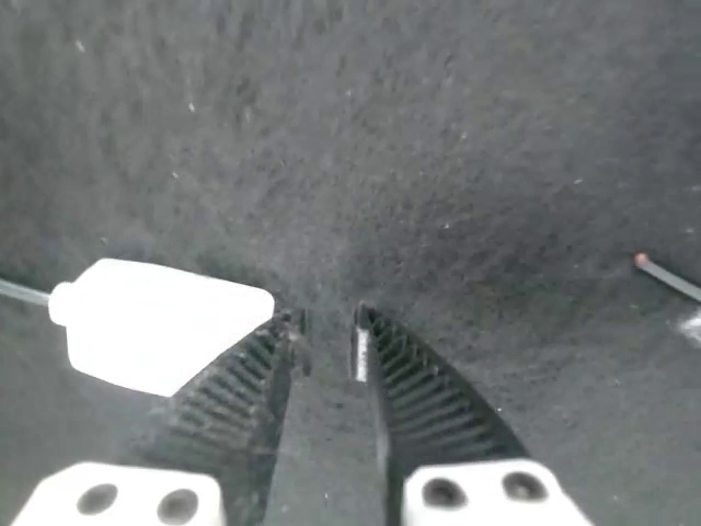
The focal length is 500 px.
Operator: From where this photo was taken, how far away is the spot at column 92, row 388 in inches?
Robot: The camera sees the spot at column 92, row 388 at a depth of 6.3 inches.
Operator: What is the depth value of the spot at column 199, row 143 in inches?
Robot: The spot at column 199, row 143 lies at roughly 4.7 inches from the camera.
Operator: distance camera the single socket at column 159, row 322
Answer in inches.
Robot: From the look of it, the single socket at column 159, row 322 is 5.3 inches from the camera.
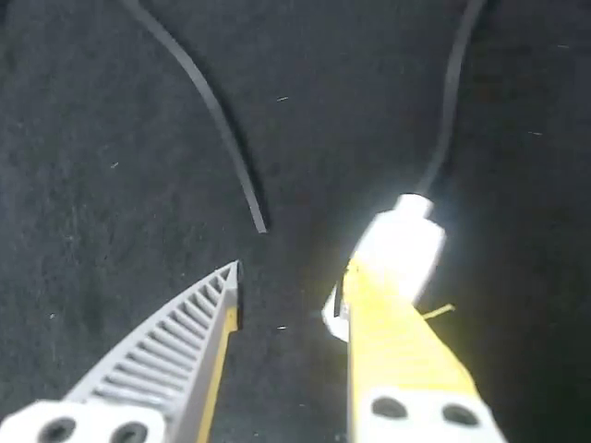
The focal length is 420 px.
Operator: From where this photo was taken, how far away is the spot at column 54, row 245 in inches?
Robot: The camera sees the spot at column 54, row 245 at a depth of 6.8 inches.
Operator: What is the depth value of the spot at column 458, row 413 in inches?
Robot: The spot at column 458, row 413 lies at roughly 2.9 inches from the camera.
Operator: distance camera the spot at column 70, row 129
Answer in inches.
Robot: From the look of it, the spot at column 70, row 129 is 6.8 inches from the camera.
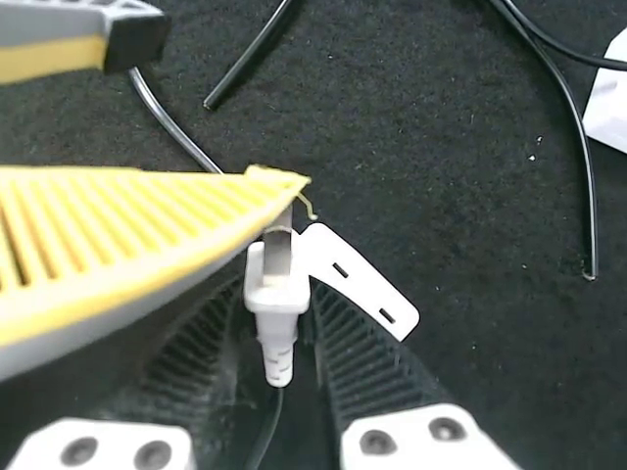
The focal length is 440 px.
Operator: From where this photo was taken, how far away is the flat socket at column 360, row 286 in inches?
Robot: The camera sees the flat socket at column 360, row 286 at a depth of 5.9 inches.
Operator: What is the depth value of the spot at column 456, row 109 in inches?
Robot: The spot at column 456, row 109 lies at roughly 7.1 inches from the camera.
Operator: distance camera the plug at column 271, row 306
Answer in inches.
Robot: From the look of it, the plug at column 271, row 306 is 4.1 inches from the camera.
